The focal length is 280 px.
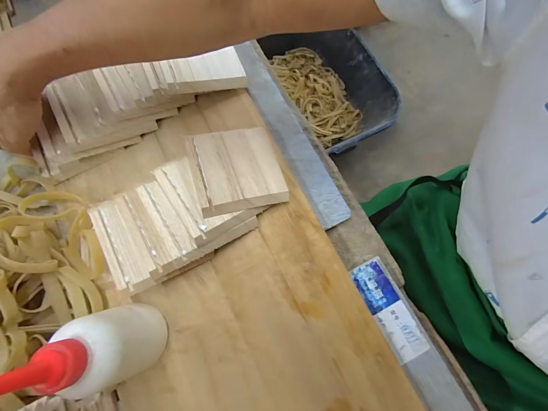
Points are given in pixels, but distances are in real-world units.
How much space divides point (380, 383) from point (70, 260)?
0.332m

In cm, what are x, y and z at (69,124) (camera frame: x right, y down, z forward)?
(-22.5, -9.0, 31.2)

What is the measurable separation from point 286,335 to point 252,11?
0.279m

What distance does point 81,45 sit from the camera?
0.217 m

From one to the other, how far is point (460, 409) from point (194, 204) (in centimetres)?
32.9

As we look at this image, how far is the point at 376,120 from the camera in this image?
1004 millimetres

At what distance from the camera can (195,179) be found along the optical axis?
288mm

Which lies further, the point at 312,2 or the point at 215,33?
the point at 215,33

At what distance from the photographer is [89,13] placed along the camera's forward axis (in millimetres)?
203

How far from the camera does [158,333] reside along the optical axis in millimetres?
263

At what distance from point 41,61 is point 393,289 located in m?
0.382

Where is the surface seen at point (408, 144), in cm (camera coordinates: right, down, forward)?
(52.2, -23.6, 110.2)

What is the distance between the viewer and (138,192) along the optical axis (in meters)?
0.284

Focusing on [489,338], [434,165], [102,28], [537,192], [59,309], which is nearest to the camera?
[537,192]

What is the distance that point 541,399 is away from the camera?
0.310 meters

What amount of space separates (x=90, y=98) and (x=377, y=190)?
37.09 inches

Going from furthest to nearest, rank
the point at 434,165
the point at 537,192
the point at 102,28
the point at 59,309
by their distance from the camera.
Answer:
1. the point at 434,165
2. the point at 59,309
3. the point at 102,28
4. the point at 537,192

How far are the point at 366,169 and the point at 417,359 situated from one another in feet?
2.875

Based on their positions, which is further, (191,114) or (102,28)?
(191,114)

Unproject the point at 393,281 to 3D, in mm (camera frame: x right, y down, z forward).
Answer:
(129, 82, 305)

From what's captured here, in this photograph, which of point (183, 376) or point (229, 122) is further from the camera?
point (229, 122)

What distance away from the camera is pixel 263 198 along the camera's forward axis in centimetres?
29.8

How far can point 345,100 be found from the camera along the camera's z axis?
3.527ft
